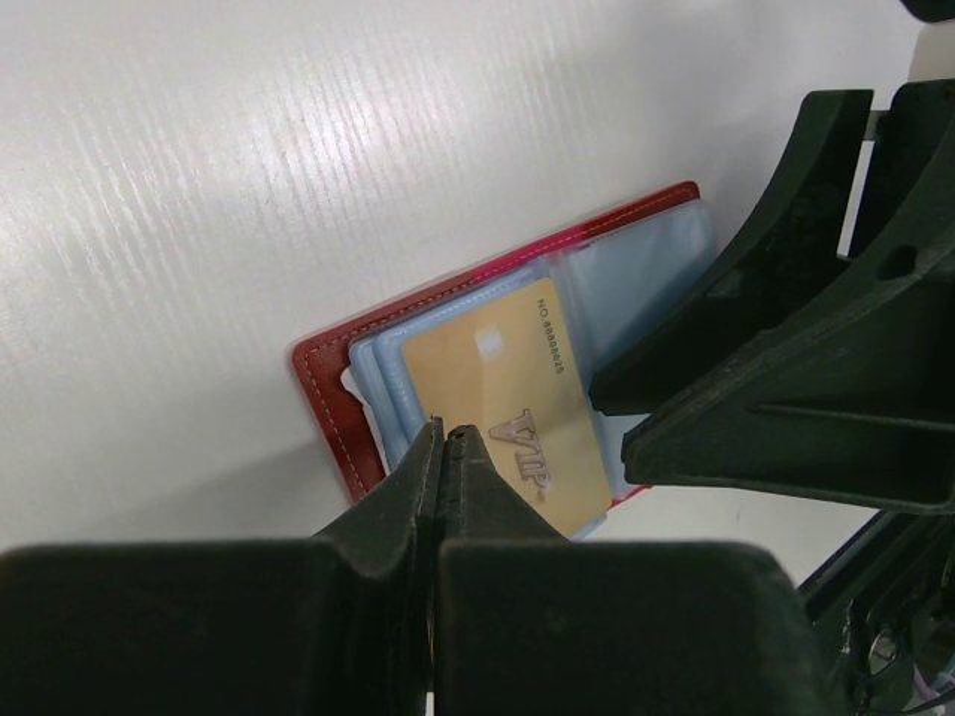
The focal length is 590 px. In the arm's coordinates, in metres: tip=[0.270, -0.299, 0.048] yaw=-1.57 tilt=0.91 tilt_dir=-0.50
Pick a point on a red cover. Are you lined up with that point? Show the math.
Red cover: pixel (320, 358)
Going straight down, the gripper lands at: (407, 418)
Offset right in the image ≈ -0.026 m
Offset up in the image ≈ 0.020 m
Image right, in the arm's axes = (cos(yaw), sin(yaw)) = (cos(-1.57), sin(-1.57)) = (0.001, -1.000)
Image up, in the arm's axes = (-sin(yaw), cos(yaw)) = (1.000, 0.001)
Move = offset right × image right + offset up × image up = -0.026 × (0.001, -1.000) + 0.020 × (1.000, 0.001) = (0.020, 0.026) m
Goal = tip + move = (0.270, -0.299) + (0.020, 0.026) = (0.290, -0.273) m
Distance to move = √(0.020² + 0.026²) = 0.033 m
Lined up (within 0.02 m)? 0.033 ≥ 0.02, so no
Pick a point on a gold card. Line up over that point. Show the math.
Gold card: pixel (496, 369)
Going straight down, the gripper lands at: (407, 418)
Offset right in the image ≈ 0.023 m
Offset up in the image ≈ 0.015 m
Image right, in the arm's axes = (cos(yaw), sin(yaw)) = (cos(-1.57), sin(-1.57)) = (0.001, -1.000)
Image up, in the arm's axes = (-sin(yaw), cos(yaw)) = (1.000, 0.001)
Move = offset right × image right + offset up × image up = 0.023 × (0.001, -1.000) + 0.015 × (1.000, 0.001) = (0.015, -0.023) m
Goal = tip + move = (0.270, -0.299) + (0.015, -0.023) = (0.285, -0.322) m
Distance to move = √(0.015² + (-0.023)²) = 0.027 m
Lined up before moving (within 0.02 m)? 0.027 ≥ 0.02, so no
